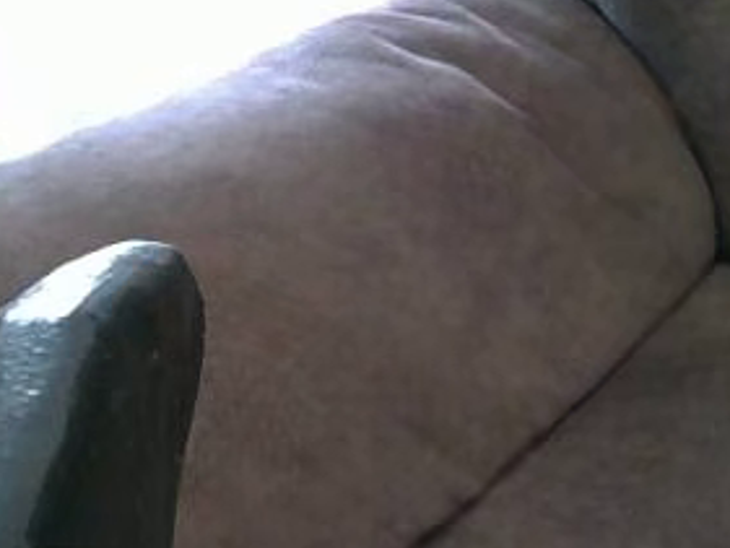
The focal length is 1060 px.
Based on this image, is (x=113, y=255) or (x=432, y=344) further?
(x=432, y=344)

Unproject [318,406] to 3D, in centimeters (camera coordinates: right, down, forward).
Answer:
(-2.0, 5.5, 44.0)

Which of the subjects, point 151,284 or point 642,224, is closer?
point 151,284

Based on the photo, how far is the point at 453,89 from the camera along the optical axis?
0.578m

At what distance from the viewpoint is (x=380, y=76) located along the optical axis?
576mm

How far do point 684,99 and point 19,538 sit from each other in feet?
2.027

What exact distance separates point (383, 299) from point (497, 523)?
0.382 feet

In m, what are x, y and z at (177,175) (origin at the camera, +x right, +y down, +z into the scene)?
(-0.086, -0.045, 0.488)

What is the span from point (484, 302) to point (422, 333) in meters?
0.045

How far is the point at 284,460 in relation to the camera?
1.390 ft

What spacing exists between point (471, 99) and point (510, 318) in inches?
5.14

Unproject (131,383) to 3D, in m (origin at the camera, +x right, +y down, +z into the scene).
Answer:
(-0.017, 0.008, 0.078)

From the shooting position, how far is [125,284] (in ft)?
0.276

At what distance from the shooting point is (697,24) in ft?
2.001

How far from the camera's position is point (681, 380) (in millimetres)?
556

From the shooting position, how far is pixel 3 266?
1.422 feet

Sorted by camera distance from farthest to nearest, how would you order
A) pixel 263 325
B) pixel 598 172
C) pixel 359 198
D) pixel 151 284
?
pixel 598 172 → pixel 359 198 → pixel 263 325 → pixel 151 284

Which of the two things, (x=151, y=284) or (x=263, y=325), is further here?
(x=263, y=325)

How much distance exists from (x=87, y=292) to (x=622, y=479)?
45.1 cm

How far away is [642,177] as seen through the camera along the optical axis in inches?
23.89

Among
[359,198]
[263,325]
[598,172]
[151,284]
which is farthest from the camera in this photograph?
[598,172]

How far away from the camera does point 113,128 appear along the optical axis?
528mm

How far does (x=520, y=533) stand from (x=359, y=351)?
0.113 meters
